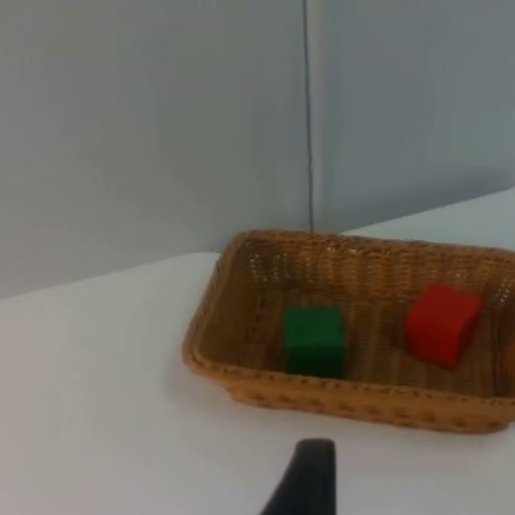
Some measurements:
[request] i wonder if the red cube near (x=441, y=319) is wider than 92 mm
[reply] No.
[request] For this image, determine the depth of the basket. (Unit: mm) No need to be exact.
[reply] The distance between the lens and the basket is 699 mm.
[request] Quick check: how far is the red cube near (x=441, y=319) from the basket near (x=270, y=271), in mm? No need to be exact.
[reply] The segment joining the red cube near (x=441, y=319) and the basket near (x=270, y=271) has a length of 187 mm.
